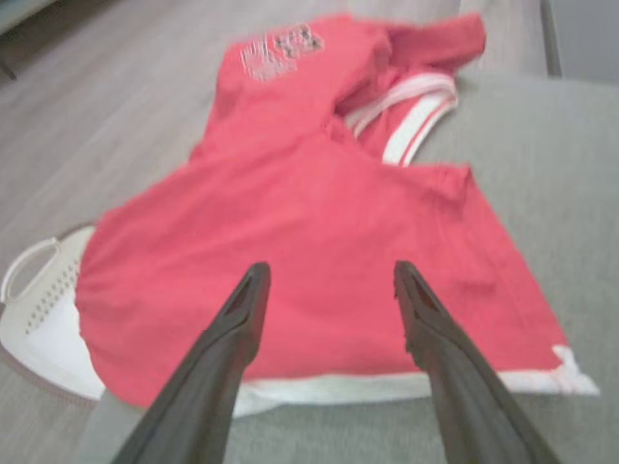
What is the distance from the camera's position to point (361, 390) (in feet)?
0.485

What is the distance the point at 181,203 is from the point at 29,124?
124.0 centimetres

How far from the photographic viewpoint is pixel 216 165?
22.5 cm

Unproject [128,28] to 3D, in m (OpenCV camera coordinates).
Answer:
(-0.770, -0.869, 1.392)

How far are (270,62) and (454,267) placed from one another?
22.2 cm

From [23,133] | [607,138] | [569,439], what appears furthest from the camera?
[23,133]

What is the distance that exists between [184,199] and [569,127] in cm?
30.1

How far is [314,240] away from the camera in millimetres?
188

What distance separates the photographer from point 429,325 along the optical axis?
0.247 ft

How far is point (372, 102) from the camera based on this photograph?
26.0 cm

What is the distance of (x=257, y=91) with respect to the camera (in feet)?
0.835

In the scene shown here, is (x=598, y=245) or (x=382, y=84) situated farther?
(x=382, y=84)

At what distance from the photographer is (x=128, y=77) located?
3.759 ft

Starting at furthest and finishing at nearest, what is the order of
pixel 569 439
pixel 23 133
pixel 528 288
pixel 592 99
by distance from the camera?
pixel 23 133 > pixel 592 99 > pixel 528 288 > pixel 569 439

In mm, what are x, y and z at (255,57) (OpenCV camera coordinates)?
(-47, -152, 283)

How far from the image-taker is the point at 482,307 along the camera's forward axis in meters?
0.164

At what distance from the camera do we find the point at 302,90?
0.789 feet

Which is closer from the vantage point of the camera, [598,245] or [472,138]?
[598,245]

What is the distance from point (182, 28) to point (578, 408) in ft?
5.316

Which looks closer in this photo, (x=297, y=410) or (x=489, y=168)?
(x=297, y=410)

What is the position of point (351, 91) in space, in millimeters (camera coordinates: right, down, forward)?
(31, -106, 239)

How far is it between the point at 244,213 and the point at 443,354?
0.163 metres

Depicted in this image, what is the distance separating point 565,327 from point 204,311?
0.196 meters
